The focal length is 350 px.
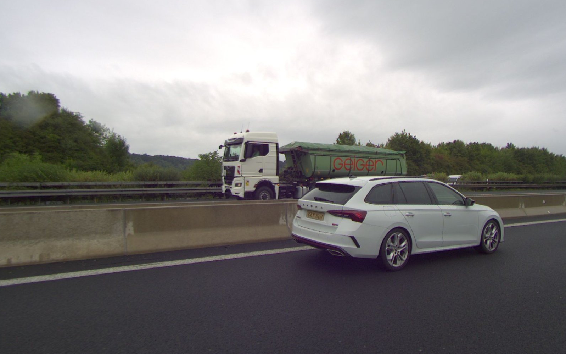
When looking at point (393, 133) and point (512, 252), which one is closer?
point (512, 252)

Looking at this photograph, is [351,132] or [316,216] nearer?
[316,216]

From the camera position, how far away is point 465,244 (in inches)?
261

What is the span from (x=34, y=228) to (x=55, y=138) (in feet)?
136

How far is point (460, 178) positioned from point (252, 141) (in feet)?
91.4

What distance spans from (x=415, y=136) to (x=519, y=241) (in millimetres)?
67648

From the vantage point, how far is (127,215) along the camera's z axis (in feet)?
21.1

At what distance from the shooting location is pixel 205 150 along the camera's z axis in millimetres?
24350

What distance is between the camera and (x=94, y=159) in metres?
42.5

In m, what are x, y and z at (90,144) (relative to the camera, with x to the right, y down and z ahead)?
(-26.88, -4.33, 48.02)

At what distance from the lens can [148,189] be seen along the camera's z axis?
2129cm

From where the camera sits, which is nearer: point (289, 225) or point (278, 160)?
point (289, 225)

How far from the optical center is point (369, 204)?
17.7ft

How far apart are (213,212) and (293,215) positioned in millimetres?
2990

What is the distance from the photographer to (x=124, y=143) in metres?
45.3

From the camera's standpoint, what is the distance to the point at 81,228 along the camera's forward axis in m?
6.05

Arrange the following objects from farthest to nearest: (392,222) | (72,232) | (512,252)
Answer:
(512,252)
(72,232)
(392,222)

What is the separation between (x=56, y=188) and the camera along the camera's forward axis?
61.6ft

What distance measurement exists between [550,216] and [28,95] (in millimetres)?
53933

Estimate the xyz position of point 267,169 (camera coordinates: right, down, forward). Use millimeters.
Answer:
(-805, -347, 17560)

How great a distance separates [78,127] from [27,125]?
23.1ft

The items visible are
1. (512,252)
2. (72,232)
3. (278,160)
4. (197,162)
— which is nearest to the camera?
(72,232)

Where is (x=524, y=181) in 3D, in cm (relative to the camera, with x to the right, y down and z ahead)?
(2945, 52, 4334)
